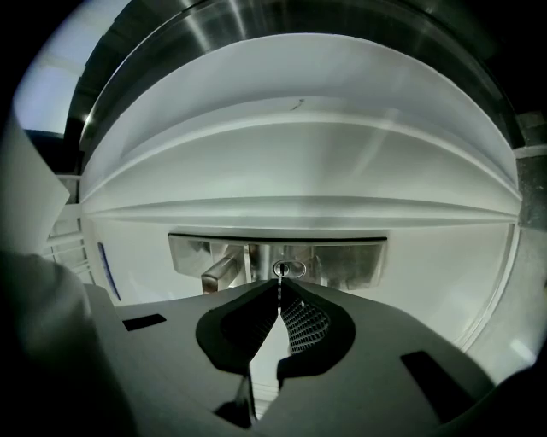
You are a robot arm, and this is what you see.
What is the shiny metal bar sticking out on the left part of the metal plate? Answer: A lever-style door handle.
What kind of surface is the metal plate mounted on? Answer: It is mounted on a smooth white surface that looks like a door.
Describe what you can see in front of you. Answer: I see a white surface, curved by my wide-angle view, with a shiny metal plate fixed to it. The plate carries a handle and a small oval fitting. My own gripper, with dark pads on its fingers, reaches in from the bottom of the view.
So how far away from us is the oval keyhole near 290,269 in this picture (mm)? Answer: 154mm
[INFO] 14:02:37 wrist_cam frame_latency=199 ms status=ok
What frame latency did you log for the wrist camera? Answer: The logged frame latency was 199 ms.
